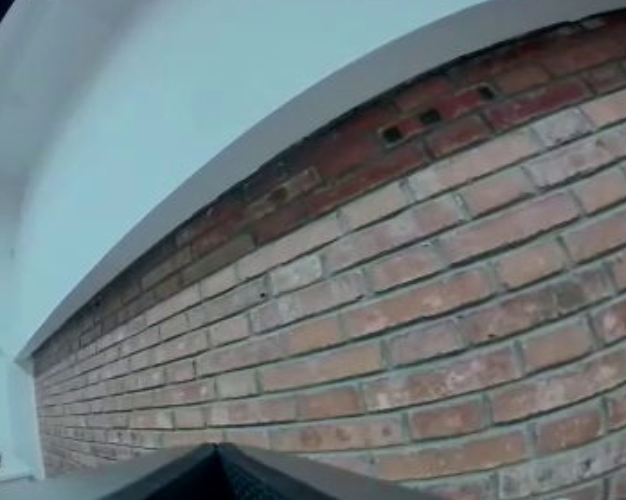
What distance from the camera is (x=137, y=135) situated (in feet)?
2.157

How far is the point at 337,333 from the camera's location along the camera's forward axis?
44.8 centimetres

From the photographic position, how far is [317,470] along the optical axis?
0.075m

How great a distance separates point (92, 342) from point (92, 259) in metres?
0.413

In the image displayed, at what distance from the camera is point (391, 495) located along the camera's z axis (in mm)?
60

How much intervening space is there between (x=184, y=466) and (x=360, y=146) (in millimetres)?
550

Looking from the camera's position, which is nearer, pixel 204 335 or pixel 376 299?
pixel 376 299

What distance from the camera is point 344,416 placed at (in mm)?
399

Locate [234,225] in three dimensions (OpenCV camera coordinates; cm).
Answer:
(-17.1, -5.8, 60.1)

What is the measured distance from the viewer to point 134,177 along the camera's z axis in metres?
0.603

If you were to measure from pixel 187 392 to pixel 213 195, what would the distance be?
0.468m

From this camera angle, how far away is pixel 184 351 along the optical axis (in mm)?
564

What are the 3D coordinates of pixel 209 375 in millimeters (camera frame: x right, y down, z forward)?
(-217, 271, 518)

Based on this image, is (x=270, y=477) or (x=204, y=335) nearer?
(x=270, y=477)

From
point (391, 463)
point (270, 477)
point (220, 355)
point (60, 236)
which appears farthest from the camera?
point (60, 236)

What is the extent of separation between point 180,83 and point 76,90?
1.513m

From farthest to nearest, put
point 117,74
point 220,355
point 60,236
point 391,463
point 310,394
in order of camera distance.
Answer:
point 117,74 → point 60,236 → point 220,355 → point 310,394 → point 391,463

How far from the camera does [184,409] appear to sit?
51.6 centimetres

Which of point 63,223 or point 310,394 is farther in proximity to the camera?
point 63,223

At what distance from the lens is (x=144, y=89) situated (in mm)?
722

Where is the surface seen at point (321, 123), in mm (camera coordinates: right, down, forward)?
(22, -232, 511)

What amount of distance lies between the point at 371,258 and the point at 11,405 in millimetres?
2211

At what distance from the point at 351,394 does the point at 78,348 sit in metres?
1.126
